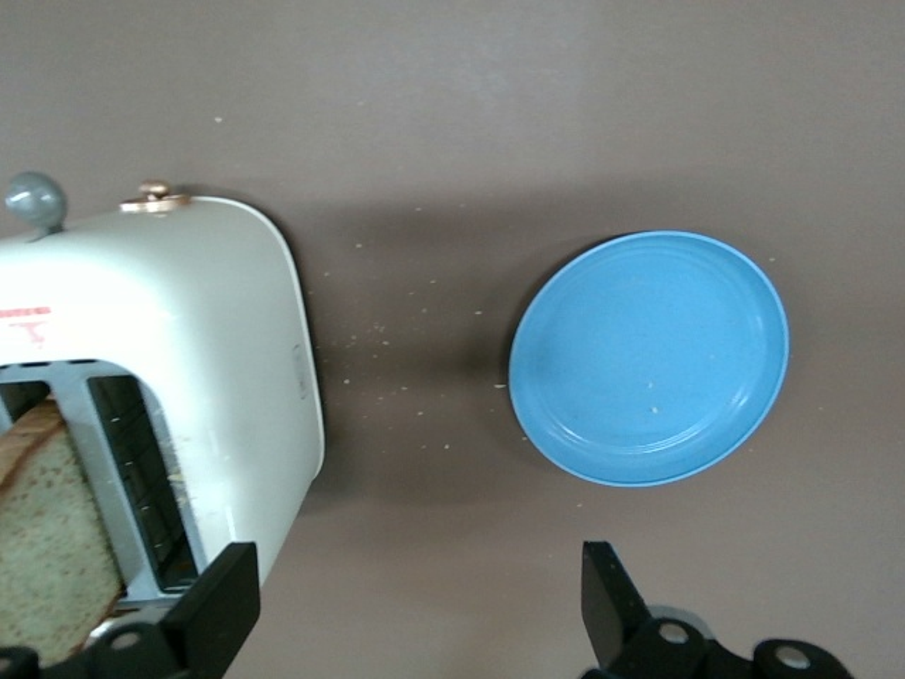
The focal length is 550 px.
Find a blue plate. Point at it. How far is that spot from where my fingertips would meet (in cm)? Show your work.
Where the fingertips would meet: pixel (423, 552), depth ≈ 16.4 cm
Blue plate: pixel (648, 361), depth ≈ 41.1 cm
Forward = object depth - fingertip depth = 41.1 - 16.4 = 24.7 cm
Right of the fingertips ≈ 15.3 cm
Down from the fingertips ≈ -5.0 cm
Total distance = √(forward² + right² + down²) = √(24.7² + 15.3² + (-5.0)²) = 29.5 cm
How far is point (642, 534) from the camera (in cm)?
47.4
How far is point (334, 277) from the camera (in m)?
0.39
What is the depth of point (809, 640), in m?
0.52
